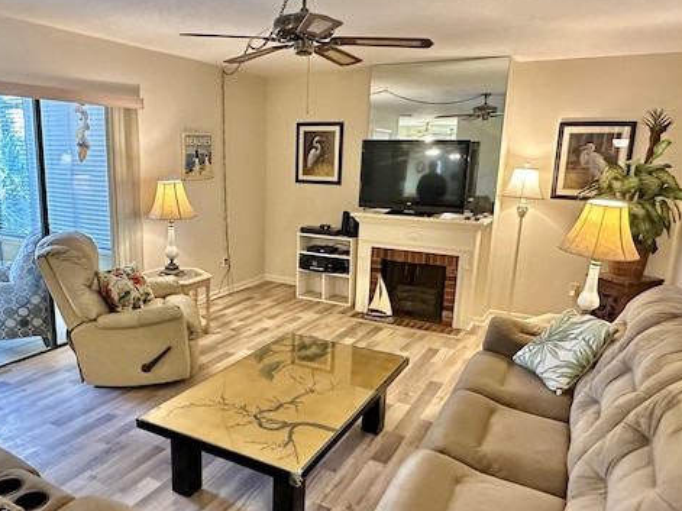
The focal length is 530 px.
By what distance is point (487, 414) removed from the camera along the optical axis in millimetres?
2316

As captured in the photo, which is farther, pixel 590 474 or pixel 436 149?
pixel 436 149

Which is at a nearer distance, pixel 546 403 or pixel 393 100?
pixel 546 403

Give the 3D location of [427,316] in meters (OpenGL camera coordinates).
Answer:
(0.85, -0.61, -5.26)

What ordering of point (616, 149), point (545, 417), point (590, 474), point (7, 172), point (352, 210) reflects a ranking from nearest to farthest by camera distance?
point (590, 474) → point (545, 417) → point (7, 172) → point (616, 149) → point (352, 210)

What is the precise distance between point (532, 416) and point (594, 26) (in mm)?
2641

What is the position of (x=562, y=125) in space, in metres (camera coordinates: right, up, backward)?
(1.94, 1.14, -4.86)

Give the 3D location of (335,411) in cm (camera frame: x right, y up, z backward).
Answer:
(-3, -74, -248)

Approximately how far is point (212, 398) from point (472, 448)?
4.07ft

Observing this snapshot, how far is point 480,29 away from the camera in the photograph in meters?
3.73

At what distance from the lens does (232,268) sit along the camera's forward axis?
5908 mm

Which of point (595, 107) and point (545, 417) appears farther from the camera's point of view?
point (595, 107)

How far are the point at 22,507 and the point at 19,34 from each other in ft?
10.3

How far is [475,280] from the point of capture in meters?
4.95

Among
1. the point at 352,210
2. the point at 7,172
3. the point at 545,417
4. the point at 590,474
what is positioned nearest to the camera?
the point at 590,474

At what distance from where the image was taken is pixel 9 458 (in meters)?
1.84

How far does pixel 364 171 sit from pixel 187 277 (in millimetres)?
2069

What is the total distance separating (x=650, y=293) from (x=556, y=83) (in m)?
2.69

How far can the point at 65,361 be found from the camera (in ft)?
12.6

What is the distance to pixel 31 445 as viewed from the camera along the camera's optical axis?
8.88 ft

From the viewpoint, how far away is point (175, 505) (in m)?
2.30

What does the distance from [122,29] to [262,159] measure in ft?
8.54

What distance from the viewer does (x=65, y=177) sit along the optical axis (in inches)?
160
